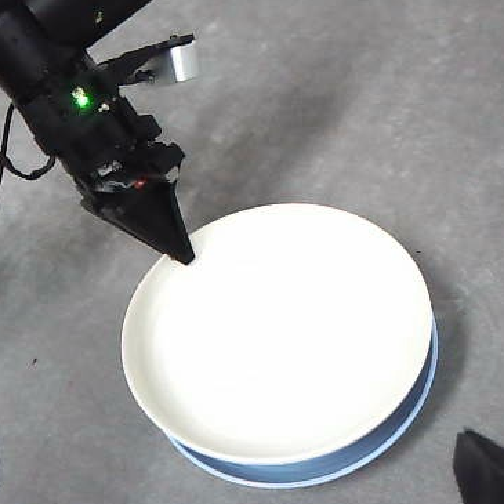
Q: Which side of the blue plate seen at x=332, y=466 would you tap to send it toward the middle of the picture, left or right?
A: right
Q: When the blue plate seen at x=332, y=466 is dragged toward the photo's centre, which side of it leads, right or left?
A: left
